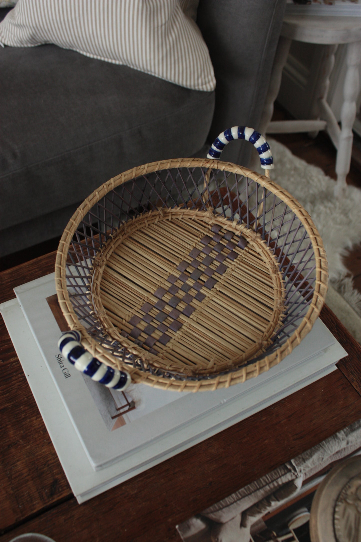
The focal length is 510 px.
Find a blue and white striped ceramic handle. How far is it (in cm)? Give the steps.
Position in the image: (91, 363)
Endpoints: (59, 339), (126, 388)
Apparent size = √((126 - 59)² + (388 - 339)²) = 83 px
Actual size ≈ 7.0 cm
Distance = focal length · actual size / apparent size = 510 · 7.0 / 83 = 43.0 cm
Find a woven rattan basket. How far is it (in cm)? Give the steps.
Position in the image: (189, 272)
Endpoints: (64, 311), (317, 235)
Apparent size = √((317 - 64)² + (311 - 235)²) = 264 px
Actual size ≈ 28.7 cm
Distance = focal length · actual size / apparent size = 510 · 28.7 / 264 = 55.4 cm
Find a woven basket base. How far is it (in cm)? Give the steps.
Position in the image: (187, 290)
Endpoints: (93, 269), (280, 313)
Apparent size = √((280 - 93)² + (313 - 269)²) = 192 px
Actual size ≈ 20.7 cm
Distance = focal length · actual size / apparent size = 510 · 20.7 / 192 = 55.0 cm
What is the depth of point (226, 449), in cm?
48.3
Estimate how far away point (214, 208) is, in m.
0.623
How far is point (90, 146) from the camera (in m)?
0.657
